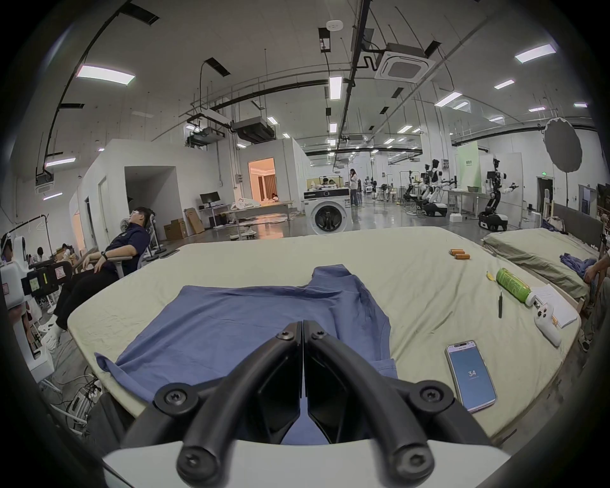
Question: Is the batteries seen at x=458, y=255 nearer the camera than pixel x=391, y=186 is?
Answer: Yep

